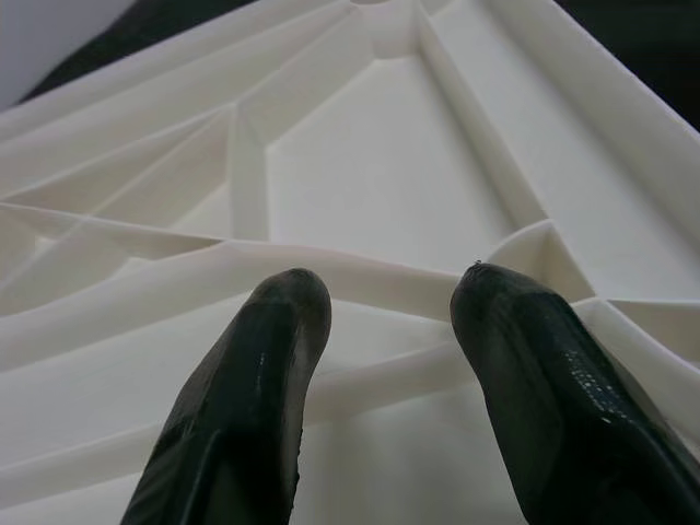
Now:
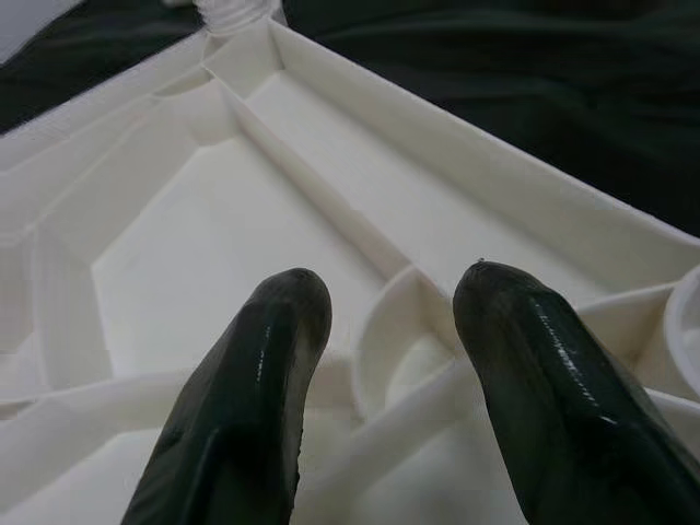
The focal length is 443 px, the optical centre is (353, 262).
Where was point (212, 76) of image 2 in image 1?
out of view
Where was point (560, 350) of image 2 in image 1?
on the gripper
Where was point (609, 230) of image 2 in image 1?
out of view
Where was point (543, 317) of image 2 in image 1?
on the gripper
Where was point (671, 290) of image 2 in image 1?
out of view
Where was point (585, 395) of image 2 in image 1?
on the gripper
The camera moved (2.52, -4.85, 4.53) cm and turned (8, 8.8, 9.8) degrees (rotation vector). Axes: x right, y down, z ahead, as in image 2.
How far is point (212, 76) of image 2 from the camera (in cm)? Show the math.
In image 1: out of view, so can't triangulate
Estimated depth ≈ 22.6 cm
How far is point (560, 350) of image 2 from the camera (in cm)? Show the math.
In image 1: it moves with the camera, so can't triangulate
Estimated depth ≈ 6.2 cm
